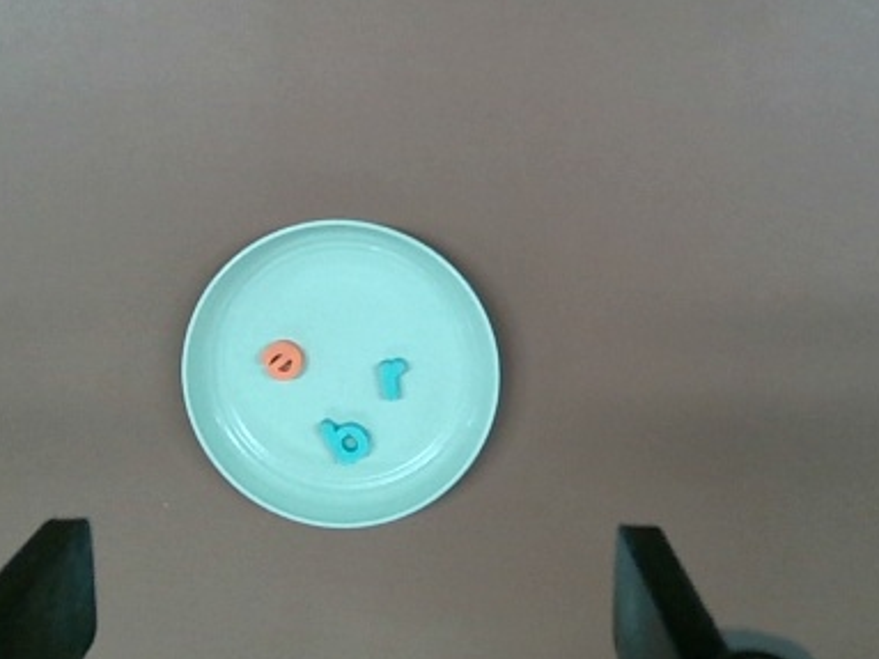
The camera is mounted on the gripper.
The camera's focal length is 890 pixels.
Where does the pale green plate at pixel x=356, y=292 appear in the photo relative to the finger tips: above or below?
Above
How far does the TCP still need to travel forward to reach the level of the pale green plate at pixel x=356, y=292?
0.400 m
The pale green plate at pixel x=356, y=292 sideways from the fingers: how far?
Left: 0.026 m
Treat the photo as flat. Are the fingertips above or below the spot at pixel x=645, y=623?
Above
